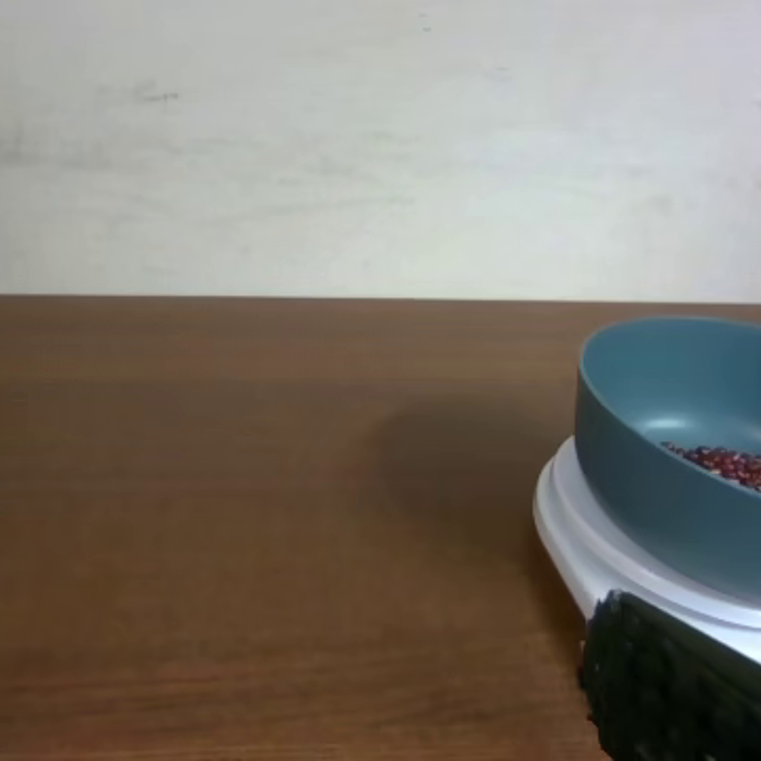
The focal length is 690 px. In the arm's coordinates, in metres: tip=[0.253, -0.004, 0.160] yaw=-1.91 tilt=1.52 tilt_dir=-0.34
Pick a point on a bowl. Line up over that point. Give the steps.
Bowl: pixel (694, 381)
Where the gripper would land: below the image
Error right in the image: about 0.229 m
Error up in the image: about 0.260 m
Image right, in the arm's axes = (cos(yaw), sin(yaw)) = (cos(-1.91), sin(-1.91)) = (-0.333, -0.943)
Image up, in the arm's axes = (-sin(yaw), cos(yaw)) = (0.943, -0.333)
Move = error right * image right + error up * image up = 0.229 * (-0.333, -0.943) + 0.260 * (0.943, -0.333) = (0.169, -0.303) m
Target = tip + move = (0.253, -0.004) + (0.169, -0.303) = (0.422, -0.307) m
Distance to move = sqrt(0.169^2 + (-0.303)^2) = 0.347 m
Already lined up (within 0.02 m)? 0.347 >= 0.02, so no
